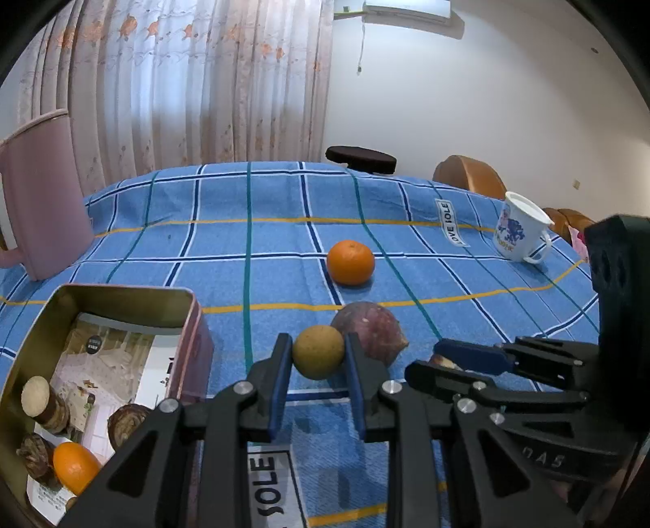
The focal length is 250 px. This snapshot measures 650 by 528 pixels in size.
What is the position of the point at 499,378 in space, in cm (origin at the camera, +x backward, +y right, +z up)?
(-15.5, 15.3, -8.5)

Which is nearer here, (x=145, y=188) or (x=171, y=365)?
(x=171, y=365)

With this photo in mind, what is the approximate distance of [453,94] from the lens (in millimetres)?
1588

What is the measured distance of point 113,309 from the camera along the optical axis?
0.149m

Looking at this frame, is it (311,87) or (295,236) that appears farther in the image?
(311,87)

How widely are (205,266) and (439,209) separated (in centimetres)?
35.0

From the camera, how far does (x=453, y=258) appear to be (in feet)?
0.985

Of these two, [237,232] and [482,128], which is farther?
[482,128]

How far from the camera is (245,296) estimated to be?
0.206 metres

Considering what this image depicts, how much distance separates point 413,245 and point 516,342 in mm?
198

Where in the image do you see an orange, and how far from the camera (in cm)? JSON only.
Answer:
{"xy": [350, 262], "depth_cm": 22.4}

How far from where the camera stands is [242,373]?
150mm

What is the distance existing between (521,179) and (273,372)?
2861 millimetres

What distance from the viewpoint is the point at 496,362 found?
0.401 ft

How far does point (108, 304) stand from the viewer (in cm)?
14.4

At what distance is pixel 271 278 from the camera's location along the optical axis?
231 millimetres

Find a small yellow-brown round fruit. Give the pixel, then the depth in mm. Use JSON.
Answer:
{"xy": [318, 351], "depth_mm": 108}

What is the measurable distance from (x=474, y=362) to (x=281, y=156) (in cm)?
203.1

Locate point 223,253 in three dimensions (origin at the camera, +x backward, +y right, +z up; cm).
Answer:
(-25.6, -10.2, 2.6)

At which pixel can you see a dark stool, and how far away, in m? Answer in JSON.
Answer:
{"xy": [360, 156], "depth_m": 1.800}

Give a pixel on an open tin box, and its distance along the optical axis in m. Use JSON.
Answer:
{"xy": [122, 297], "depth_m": 0.141}
